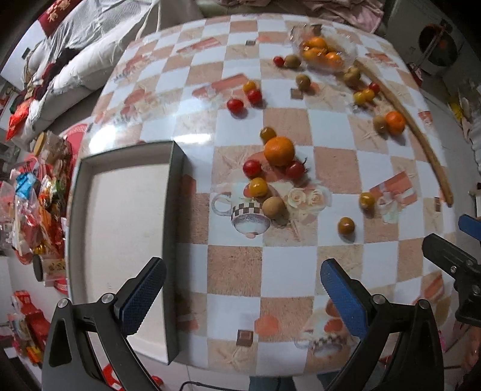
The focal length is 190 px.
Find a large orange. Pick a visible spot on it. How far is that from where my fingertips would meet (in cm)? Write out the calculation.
Where the fingertips would meet: at (242, 253), depth ~ 13.1 cm
Large orange: at (279, 152), depth ~ 19.7 cm
Ahead = object depth - fingertip depth = 19.7 - 13.1 = 6.6 cm
Right of the fingertips ~ 4.2 cm
Down from the fingertips ~ -9.3 cm
Total distance = sqrt(ahead**2 + right**2 + down**2) = sqrt(6.6**2 + 4.2**2 + (-9.3)**2) = 12.2 cm
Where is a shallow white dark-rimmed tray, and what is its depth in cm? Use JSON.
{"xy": [126, 190], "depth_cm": 24.0}
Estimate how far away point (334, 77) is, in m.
0.238
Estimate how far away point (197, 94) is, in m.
0.257
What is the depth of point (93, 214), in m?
0.241
